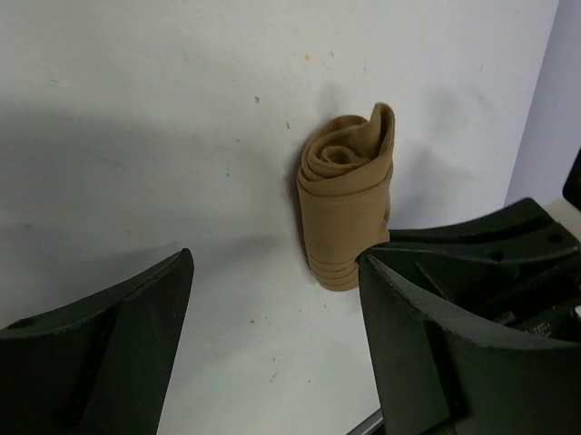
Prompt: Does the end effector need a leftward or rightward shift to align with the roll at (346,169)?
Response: Hmm, right.

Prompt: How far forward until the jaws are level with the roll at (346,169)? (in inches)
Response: Approx. 2.1 inches.

